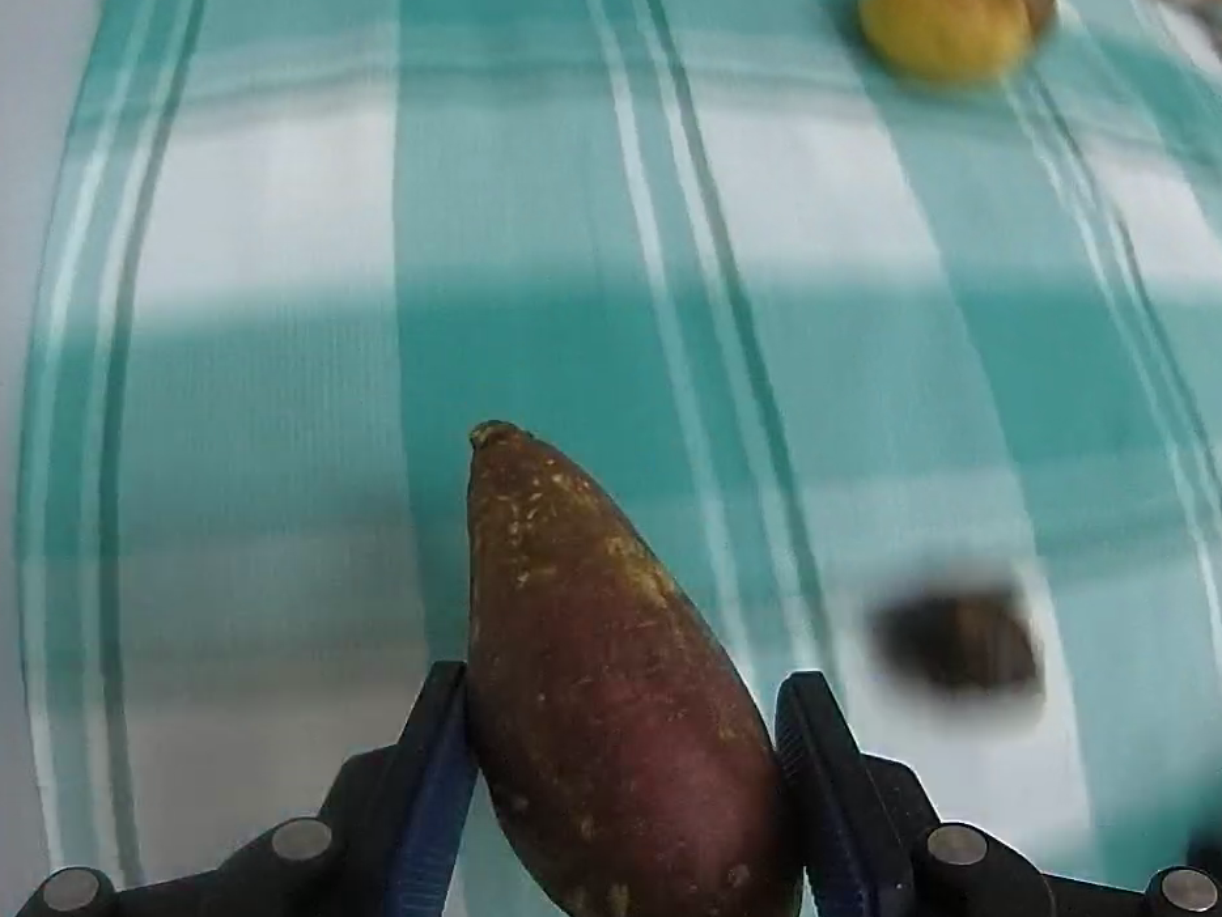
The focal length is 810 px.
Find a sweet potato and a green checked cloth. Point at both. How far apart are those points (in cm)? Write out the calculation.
Sweet potato: at (631, 773), depth ≈ 9.1 cm
Green checked cloth: at (435, 141), depth ≈ 22.4 cm
Gap in the image plane ≈ 14.8 cm
Depth gap = 22.4 - 9.1 = 13.3 cm
Distance = √(gap in the image plane² + depth gap²) = √(14.8² + 13.3²) = 19.9 cm
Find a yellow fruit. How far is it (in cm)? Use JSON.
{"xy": [950, 18], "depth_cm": 23.5}
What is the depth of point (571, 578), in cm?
10.7
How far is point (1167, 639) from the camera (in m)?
0.210
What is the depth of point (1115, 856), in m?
0.183
